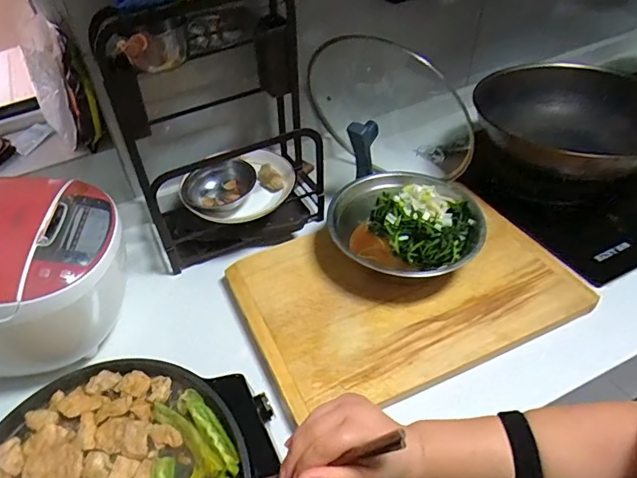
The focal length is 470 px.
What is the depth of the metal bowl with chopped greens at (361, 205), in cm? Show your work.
Edges: (328, 209), (485, 241)
Physical size ≈ 25.7 cm
Size in pixels = √((485 − 328)² + (241 − 209)²) = 160 px
Depth = focal length × physical size / size in pixels = 470 × 25.7 / 160 = 75.5 cm
